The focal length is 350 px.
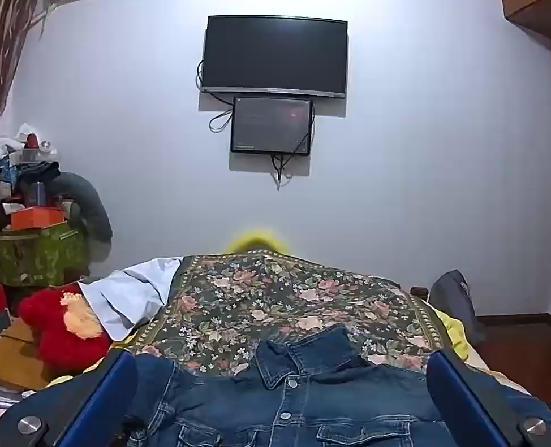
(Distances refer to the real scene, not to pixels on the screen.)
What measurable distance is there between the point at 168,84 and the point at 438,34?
5.170ft

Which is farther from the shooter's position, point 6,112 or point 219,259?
point 6,112

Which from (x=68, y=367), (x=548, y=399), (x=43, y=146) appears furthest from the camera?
(x=43, y=146)

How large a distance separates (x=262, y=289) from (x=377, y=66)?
140.9cm

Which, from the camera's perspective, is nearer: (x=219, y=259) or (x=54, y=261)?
(x=219, y=259)

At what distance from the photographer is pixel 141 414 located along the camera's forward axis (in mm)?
433

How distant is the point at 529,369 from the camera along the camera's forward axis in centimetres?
141.1

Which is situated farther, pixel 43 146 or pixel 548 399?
pixel 43 146

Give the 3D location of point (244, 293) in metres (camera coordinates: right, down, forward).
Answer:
(-0.087, 0.195, 0.964)

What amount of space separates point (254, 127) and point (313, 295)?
1.026m

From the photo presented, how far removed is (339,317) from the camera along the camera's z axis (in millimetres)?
747

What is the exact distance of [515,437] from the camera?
0.058 meters

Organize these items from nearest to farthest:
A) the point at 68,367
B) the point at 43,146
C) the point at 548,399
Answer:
the point at 68,367 → the point at 548,399 → the point at 43,146

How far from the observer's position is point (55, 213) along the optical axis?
1538 millimetres

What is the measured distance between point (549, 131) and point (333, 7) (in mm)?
1600

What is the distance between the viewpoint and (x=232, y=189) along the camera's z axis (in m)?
1.851

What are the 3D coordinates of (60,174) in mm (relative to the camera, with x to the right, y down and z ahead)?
(-1135, -282, 1578)

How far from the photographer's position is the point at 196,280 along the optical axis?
1002 millimetres

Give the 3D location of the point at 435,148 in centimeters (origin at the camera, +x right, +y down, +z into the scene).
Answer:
(89.5, -43.5, 177.8)

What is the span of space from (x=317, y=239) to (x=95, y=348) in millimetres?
1385

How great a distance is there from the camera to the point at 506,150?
1.760 metres

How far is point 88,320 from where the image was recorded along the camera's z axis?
28.09 inches

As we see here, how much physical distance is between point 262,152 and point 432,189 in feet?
3.164
